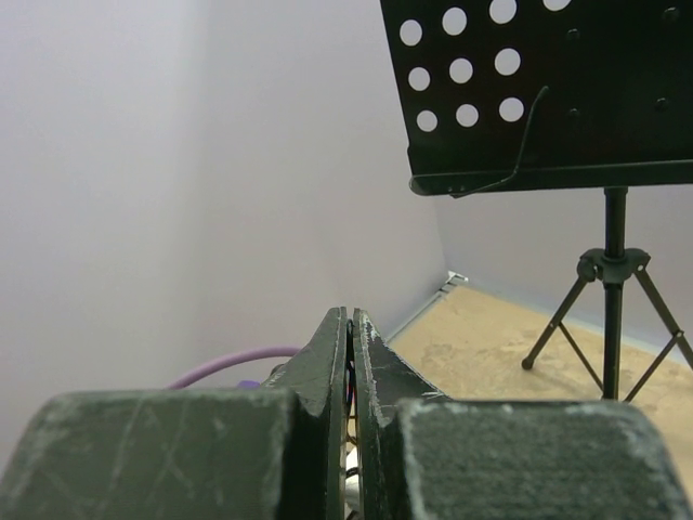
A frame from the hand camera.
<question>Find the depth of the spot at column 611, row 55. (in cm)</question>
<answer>34.0 centimetres</answer>
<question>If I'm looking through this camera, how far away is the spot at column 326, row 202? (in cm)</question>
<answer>79.7 centimetres</answer>
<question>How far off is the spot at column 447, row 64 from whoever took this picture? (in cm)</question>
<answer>40.4 centimetres</answer>
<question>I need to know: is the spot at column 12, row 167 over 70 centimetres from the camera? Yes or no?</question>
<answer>No</answer>
